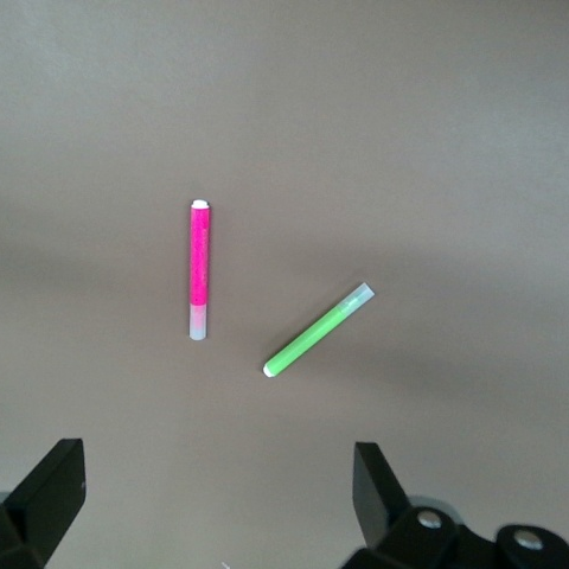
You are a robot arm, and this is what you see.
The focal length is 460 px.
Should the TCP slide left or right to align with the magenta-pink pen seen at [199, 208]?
Left.
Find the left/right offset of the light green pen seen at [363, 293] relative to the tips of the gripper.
Right 11.6 cm.
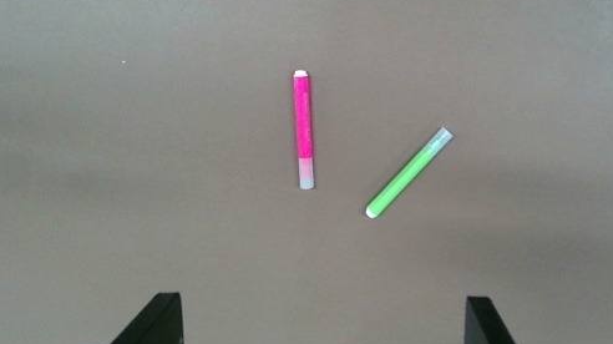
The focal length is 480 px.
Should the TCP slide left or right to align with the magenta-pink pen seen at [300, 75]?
Left.
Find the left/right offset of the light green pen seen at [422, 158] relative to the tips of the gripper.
Right 8.4 cm.
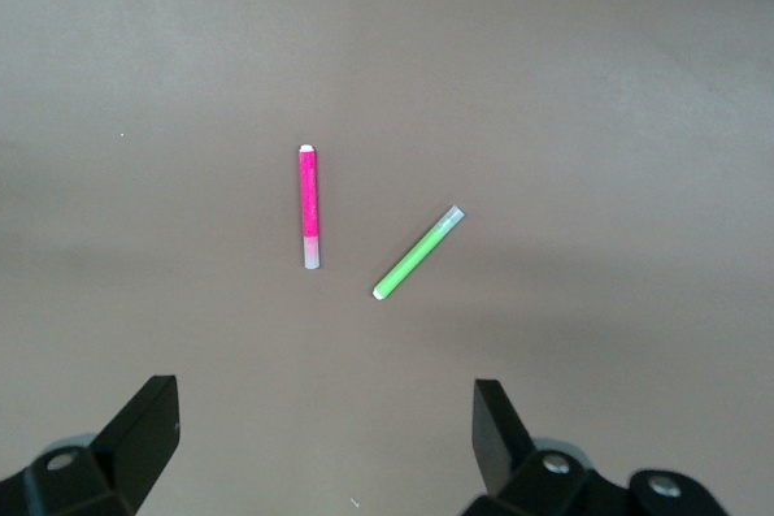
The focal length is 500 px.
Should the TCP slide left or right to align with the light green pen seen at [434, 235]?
Right.
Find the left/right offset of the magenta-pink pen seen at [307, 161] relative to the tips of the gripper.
Left 4.5 cm.
